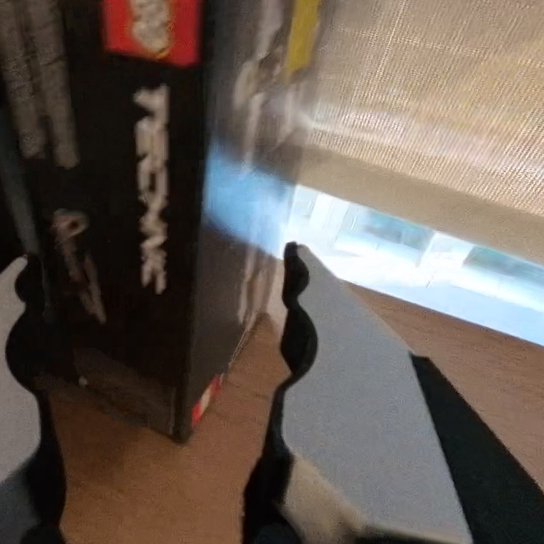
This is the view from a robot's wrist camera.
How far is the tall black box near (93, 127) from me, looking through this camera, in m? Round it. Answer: About 0.15 m
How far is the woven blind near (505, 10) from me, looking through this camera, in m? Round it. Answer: About 0.38 m
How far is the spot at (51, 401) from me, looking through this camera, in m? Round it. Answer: About 0.27 m
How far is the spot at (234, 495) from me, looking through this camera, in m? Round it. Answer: About 0.26 m
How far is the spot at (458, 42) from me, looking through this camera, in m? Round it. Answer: About 0.40 m
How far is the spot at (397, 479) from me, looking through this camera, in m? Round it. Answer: About 0.07 m
